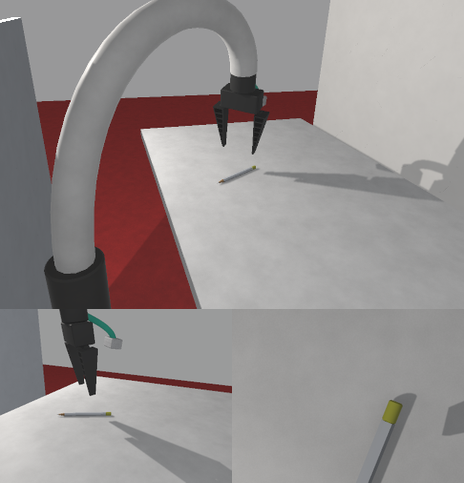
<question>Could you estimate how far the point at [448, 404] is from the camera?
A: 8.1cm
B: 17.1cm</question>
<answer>B</answer>
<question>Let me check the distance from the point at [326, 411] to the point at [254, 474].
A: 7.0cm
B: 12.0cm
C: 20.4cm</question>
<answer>A</answer>
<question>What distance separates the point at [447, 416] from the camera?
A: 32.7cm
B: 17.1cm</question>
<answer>B</answer>
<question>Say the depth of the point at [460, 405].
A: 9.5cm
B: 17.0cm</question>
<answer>B</answer>
